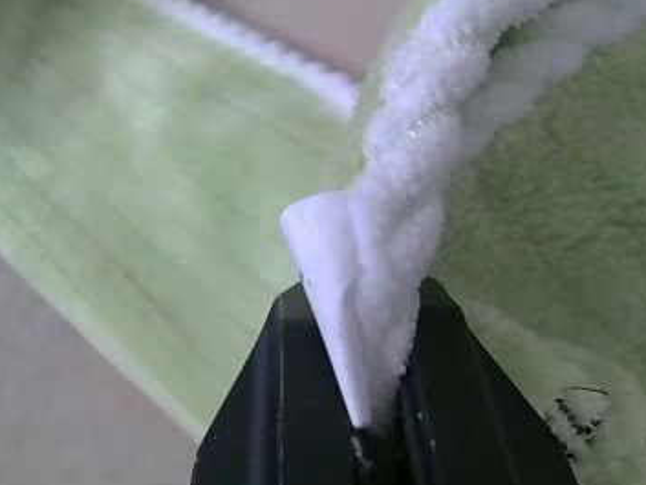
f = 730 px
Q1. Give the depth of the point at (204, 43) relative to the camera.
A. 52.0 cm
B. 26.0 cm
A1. B. 26.0 cm

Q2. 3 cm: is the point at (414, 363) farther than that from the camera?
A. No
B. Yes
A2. B. Yes

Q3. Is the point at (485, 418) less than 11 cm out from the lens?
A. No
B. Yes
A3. B. Yes

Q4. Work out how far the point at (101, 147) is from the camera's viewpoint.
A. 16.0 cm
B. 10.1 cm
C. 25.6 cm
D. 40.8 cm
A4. C. 25.6 cm

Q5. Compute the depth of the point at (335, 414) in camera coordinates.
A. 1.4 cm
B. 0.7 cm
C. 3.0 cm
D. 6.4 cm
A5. D. 6.4 cm

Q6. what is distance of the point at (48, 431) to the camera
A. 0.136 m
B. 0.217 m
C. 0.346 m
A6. B. 0.217 m

